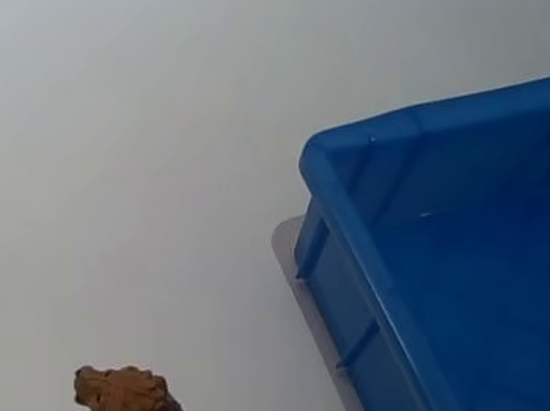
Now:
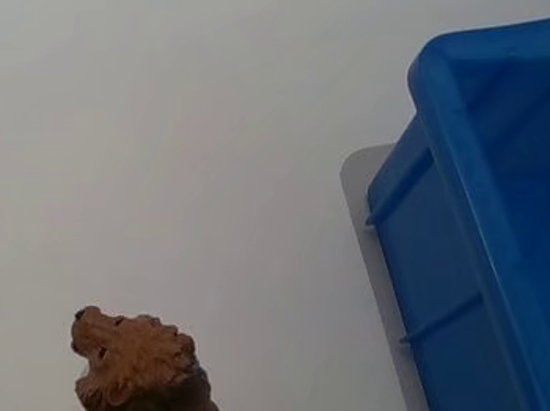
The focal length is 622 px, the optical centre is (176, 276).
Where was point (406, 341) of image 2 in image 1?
[341, 366]
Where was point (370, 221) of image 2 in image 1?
[299, 276]
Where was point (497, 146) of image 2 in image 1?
[385, 204]
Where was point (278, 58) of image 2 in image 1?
[209, 157]
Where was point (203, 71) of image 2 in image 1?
[151, 176]
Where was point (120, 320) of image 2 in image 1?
[108, 372]
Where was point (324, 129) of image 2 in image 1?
[253, 208]
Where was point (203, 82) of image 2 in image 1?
[152, 184]
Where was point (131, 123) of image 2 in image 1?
[99, 225]
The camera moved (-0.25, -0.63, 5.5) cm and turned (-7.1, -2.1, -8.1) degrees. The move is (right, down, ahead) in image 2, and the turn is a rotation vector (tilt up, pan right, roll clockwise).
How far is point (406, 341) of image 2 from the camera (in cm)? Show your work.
Same point in image 1: (341, 366)
Lens distortion: small
Corrected for the turn = (341, 366) rotated by (7.1, 2.1, 8.1) degrees = (354, 313)
Disparity in x = 354 - 406 = -52 px
Pixels from centre = 354 - 176 = 178 px
Depth = (focal length × move right - pixels from centre × move ahead) / disparity = (622 × (-0.25) - 178 × 5.5) / (-52) = (-155.5 - 979) / (-52) = -1134.5 / (-52) = 21.8 cm
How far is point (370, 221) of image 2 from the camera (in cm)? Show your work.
Same point in image 1: (299, 276)
Lens distortion: small
Corrected for the turn = (299, 276) rotated by (7.1, 2.1, 8.1) degrees = (328, 218)
Disparity in x = 328 - 370 = -42 px
Pixels from centre = 328 - 176 = 152 px
Depth = (focal length × move right - pixels from centre × move ahead) / disparity = (622 × (-0.25) - 152 × 5.5) / (-42) = (-155.5 - 836) / (-42) = -991.5 / (-42) = 23.6 cm
